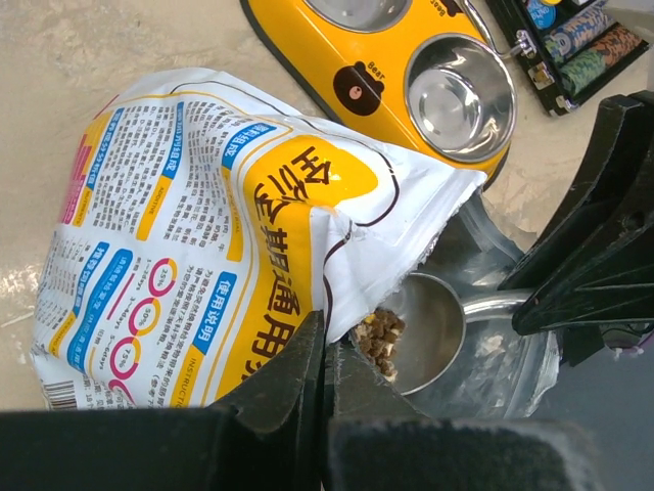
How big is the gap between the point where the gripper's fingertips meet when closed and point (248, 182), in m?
0.07

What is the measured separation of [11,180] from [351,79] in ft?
1.00

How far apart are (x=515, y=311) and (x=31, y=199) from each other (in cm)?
37.9

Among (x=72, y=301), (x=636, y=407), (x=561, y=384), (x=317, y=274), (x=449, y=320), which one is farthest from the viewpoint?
(x=636, y=407)

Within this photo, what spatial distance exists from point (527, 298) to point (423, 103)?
29.7 centimetres

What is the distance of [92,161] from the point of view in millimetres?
262

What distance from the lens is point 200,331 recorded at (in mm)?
193

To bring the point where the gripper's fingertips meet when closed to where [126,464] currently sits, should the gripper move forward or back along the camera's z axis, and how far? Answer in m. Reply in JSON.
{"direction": "back", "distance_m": 0.117}

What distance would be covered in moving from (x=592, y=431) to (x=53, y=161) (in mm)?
666

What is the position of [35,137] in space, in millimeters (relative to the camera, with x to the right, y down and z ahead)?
(-241, -89, 375)

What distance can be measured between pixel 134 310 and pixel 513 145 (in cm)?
48.1

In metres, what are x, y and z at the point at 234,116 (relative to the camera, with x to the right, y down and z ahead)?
(-0.043, -0.060, 0.208)

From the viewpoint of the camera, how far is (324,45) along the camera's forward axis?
0.42m

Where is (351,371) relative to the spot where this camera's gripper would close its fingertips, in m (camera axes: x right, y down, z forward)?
(0.004, 0.001, -0.056)

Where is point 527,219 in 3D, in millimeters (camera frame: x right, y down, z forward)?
(252, -33, 535)

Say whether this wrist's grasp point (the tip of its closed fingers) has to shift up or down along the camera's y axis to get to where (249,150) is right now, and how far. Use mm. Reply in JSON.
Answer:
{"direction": "up", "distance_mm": 64}

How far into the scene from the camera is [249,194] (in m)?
0.17

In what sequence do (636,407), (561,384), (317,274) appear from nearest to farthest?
(317,274) < (561,384) < (636,407)

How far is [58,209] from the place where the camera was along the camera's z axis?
0.38 metres

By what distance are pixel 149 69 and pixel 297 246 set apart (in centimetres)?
33.4

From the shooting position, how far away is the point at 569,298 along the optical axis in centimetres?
21.6

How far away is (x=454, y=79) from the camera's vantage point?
0.48 meters

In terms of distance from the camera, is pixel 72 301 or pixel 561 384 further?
pixel 561 384

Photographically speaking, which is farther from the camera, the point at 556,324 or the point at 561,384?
the point at 561,384

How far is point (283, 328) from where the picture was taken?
172mm

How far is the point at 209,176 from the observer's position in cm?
20.2

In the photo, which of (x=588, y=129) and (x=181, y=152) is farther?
(x=588, y=129)
